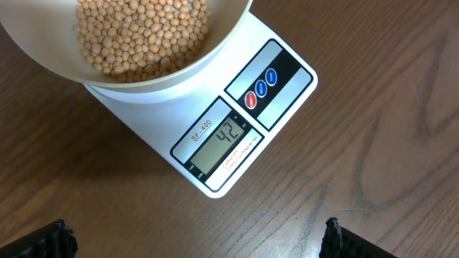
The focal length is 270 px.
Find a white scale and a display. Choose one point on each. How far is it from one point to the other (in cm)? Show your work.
White scale: pixel (209, 129), depth ≈ 23.7 cm
Display: pixel (227, 134), depth ≈ 23.8 cm
Difference across the image ≈ 1.7 cm
Depth difference = 23.8 - 23.7 = 0.1 cm
Straight-line distance = √(difference across the image² + depth difference²) = √(1.7² + 0.1²) = 1.7 cm
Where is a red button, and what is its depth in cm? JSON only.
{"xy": [249, 96], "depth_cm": 24.2}
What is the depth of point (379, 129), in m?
0.257
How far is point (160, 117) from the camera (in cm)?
23.5
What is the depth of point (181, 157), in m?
0.233
